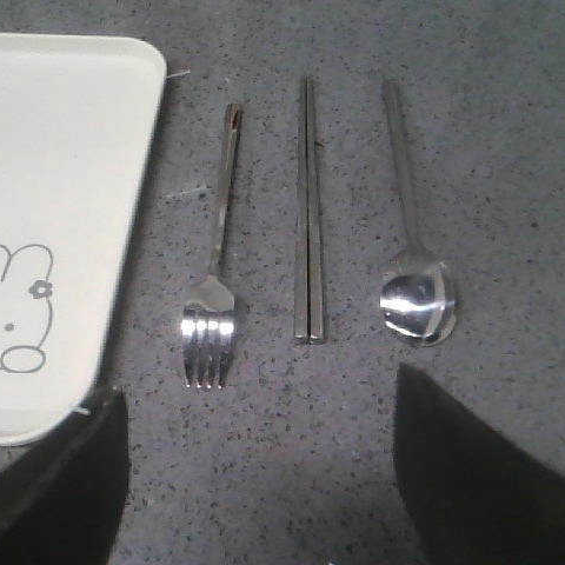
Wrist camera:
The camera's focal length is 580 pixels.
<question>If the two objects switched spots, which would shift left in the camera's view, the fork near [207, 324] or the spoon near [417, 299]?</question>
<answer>The spoon</answer>
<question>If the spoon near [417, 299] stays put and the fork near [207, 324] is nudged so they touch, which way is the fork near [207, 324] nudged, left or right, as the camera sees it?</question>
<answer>Right</answer>
